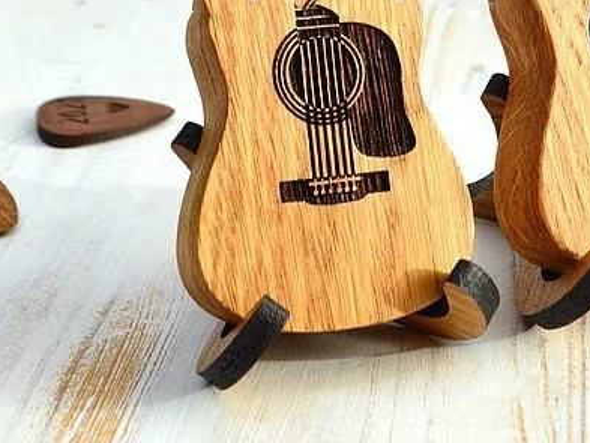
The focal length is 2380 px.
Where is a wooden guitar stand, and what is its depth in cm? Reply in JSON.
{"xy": [270, 317], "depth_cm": 43.8}
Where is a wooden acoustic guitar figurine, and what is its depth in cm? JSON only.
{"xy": [313, 87], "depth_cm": 45.7}
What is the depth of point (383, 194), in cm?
45.6
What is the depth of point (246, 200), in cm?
44.8
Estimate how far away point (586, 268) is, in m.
0.456
